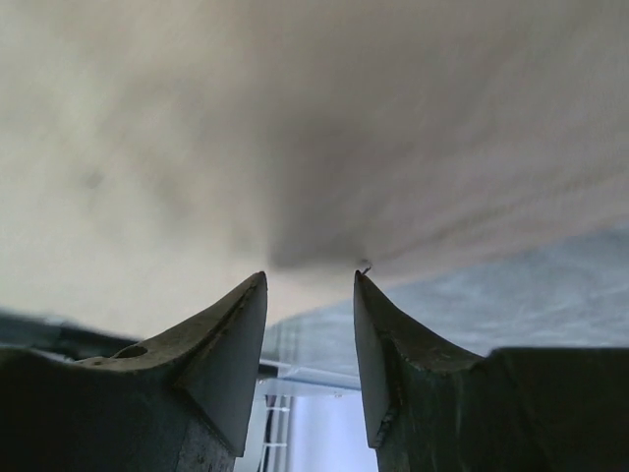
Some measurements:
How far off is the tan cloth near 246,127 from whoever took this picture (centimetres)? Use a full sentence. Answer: The camera is separated from the tan cloth near 246,127 by 8.7 cm.
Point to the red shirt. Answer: I'd need a view that shows the red shirt, and this one doesn't.
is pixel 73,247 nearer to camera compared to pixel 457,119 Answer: no
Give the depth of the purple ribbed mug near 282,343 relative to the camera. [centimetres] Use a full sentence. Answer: I don't see a purple ribbed mug.
